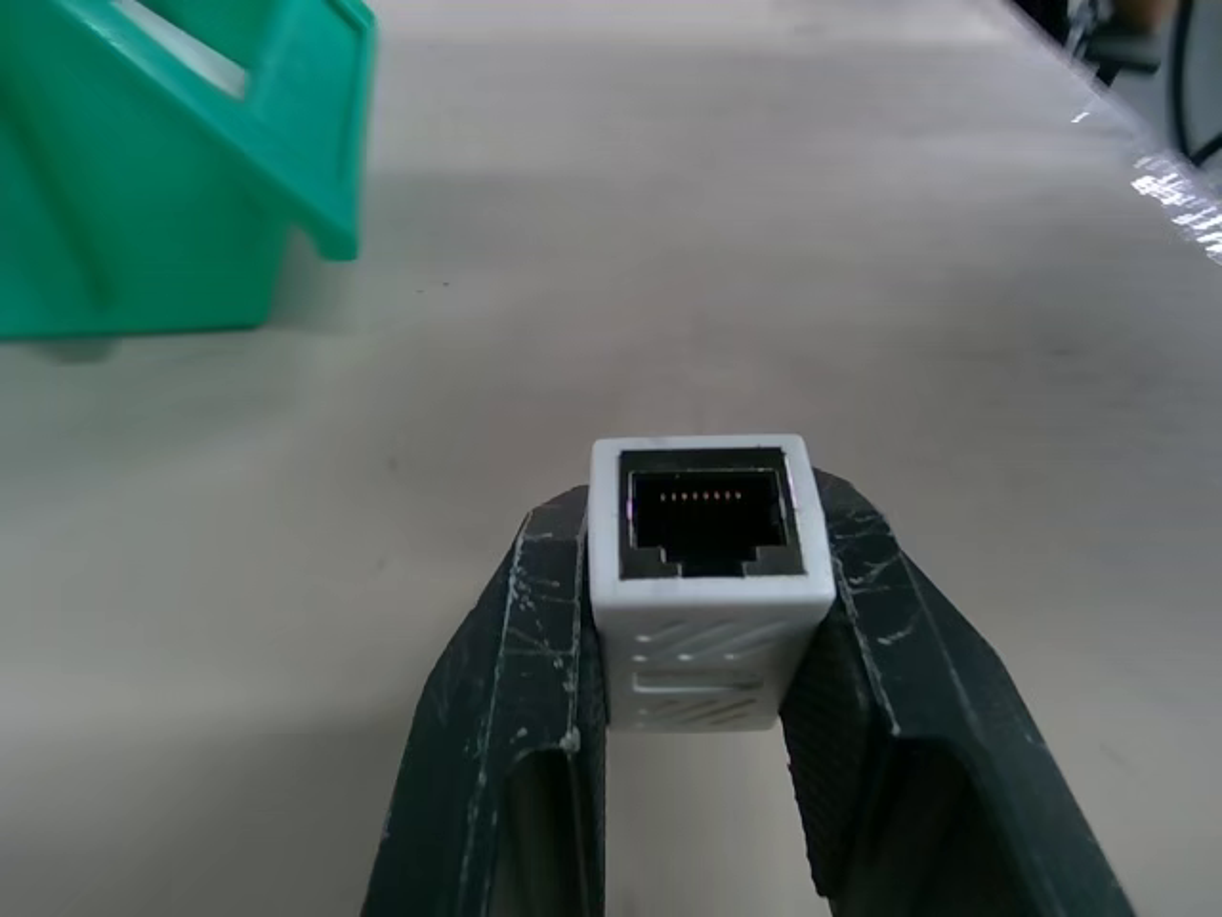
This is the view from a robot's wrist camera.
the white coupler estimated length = 32 millimeters
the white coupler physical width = 22 millimeters
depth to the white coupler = 67 millimeters
